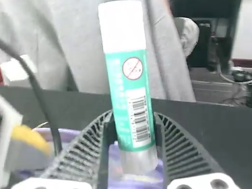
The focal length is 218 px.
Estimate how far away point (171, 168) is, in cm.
8.6
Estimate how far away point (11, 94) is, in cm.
52.2
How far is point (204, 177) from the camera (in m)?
0.078
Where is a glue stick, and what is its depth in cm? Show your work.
Position in the image: (129, 87)
Opposite edges: (119, 0), (136, 174)
Apparent size = sqrt((136 - 119)^2 + (174 - 0)^2) = 175 px
Physical size ≈ 9.3 cm
Depth = focal length * physical size / apparent size = 218 * 9.3 / 175 = 11.6 cm
